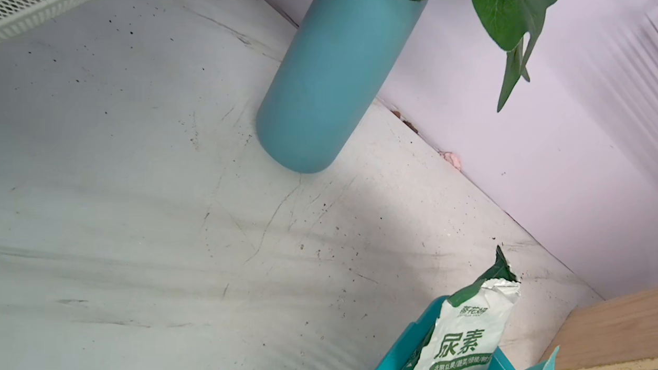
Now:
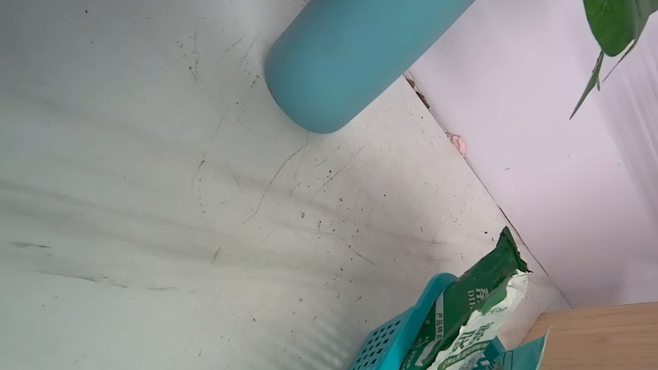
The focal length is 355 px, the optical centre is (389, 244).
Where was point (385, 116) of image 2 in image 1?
[374, 148]
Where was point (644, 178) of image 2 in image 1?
[642, 155]
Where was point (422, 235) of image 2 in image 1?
[424, 250]
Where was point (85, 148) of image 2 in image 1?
[110, 218]
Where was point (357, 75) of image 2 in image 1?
[326, 116]
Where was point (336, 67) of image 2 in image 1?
[307, 114]
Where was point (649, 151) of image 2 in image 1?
[638, 128]
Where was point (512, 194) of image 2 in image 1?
[517, 197]
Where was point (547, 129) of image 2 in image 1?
[531, 129]
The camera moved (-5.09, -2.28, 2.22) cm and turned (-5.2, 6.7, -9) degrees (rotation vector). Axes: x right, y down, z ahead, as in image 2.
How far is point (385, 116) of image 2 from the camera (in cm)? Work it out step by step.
Same point in image 1: (374, 148)
Lens distortion: small, but non-square pixels can throw off triangulation
Depth by eye ≈ 46.4 cm
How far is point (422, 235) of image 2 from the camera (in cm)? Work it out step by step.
Same point in image 1: (424, 250)
Lens distortion: small
Corrected for the turn = (424, 250) rotated by (5.2, -6.7, 9) degrees = (384, 220)
Parallax in x = 384 − 422 = -38 px
Pixels from centre = 384 − 389 = -5 px
Depth = (focal length × move right − pixels from centre × move ahead) ÷ parallax = (355 × (-5.09) − (-5) × 2.22) ÷ (-38) = (-1806.95 − (-11.1)) ÷ (-38) = -1795.85 ÷ (-38) = 47.3 cm
